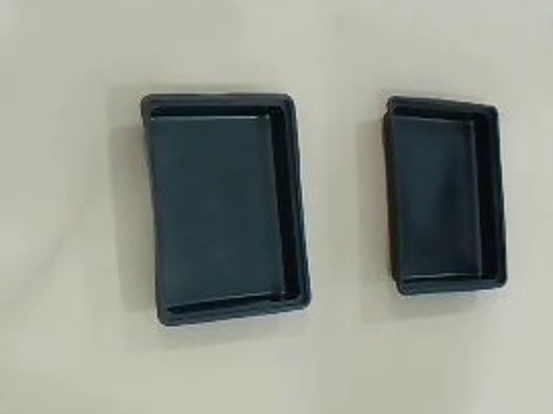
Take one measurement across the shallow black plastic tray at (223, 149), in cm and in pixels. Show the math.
True size ≈ 18.9 cm
Edge pixels: (218, 96), (234, 318)
Size in the image = √((234 - 218)² + (318 - 96)²) = 223 px
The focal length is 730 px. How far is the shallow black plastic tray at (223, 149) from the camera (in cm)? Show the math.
Depth = focal length · true size / size in the image = 730 · 18.9 / 223 = 61.9 cm
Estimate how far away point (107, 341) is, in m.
0.607
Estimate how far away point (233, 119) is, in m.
0.634
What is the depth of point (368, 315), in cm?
70.1
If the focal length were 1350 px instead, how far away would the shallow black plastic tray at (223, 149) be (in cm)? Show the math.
Depth = focal length · true size / size in the image = 1350 · 18.9 / 223 = 114.4 cm
